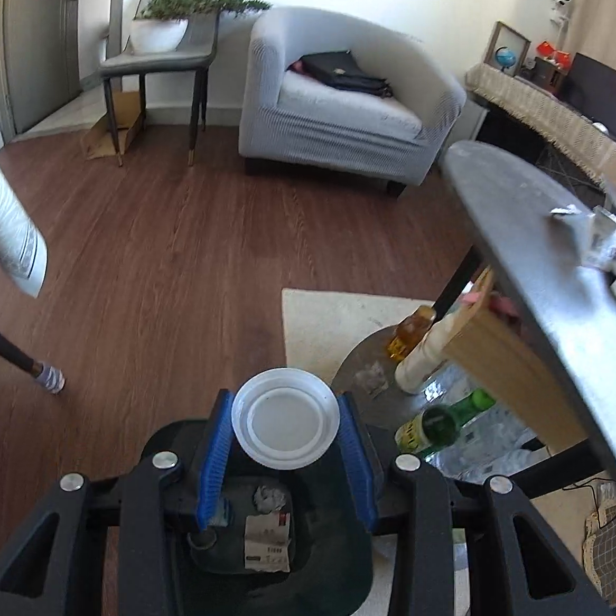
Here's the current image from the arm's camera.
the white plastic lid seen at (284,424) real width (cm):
3.9
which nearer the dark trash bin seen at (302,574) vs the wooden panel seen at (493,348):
wooden panel
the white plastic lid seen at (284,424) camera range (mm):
117
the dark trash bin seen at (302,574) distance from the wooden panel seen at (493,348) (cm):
45.0
